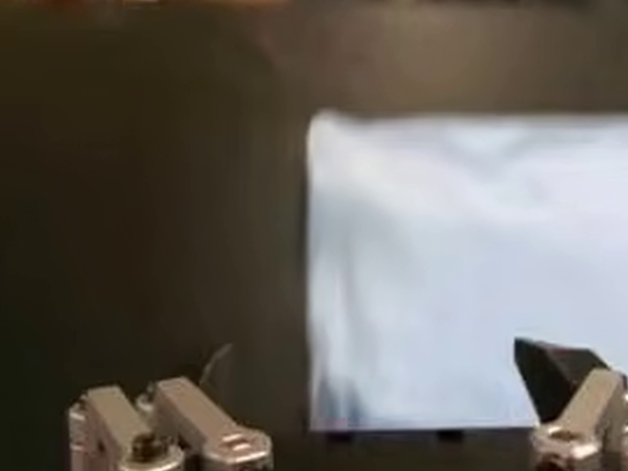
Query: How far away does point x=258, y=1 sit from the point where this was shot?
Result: 642 millimetres
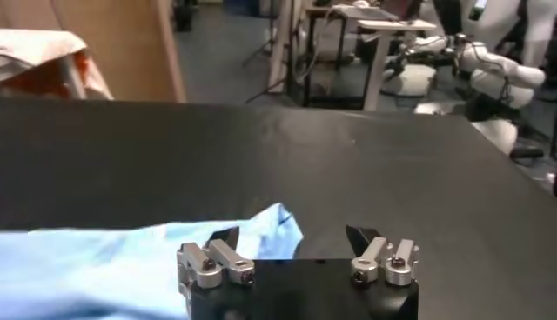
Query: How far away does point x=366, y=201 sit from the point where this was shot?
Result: 367 millimetres
